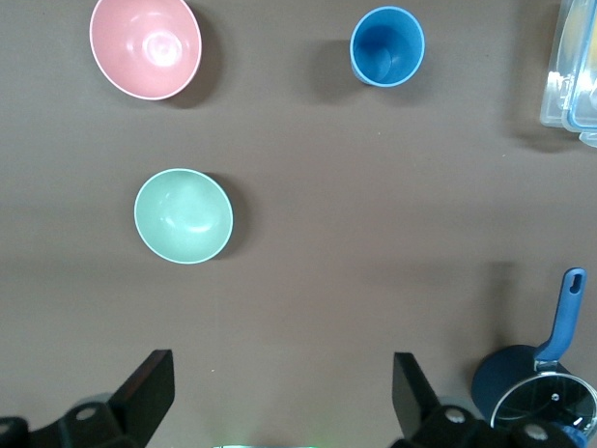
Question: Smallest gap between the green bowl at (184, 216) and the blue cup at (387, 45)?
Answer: About 21 centimetres.

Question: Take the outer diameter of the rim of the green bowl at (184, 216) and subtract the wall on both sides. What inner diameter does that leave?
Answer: About 12 centimetres.

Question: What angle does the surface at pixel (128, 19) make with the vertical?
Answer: About 42 deg.

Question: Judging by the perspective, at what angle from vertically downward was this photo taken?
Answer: About 15 deg.

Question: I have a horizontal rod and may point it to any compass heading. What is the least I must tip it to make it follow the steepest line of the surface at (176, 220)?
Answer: About 4 deg.

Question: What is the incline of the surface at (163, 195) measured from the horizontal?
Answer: About 28 deg.

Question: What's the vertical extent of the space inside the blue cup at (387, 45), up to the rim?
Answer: About 8 centimetres.

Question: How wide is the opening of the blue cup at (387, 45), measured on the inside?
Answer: About 7 centimetres.

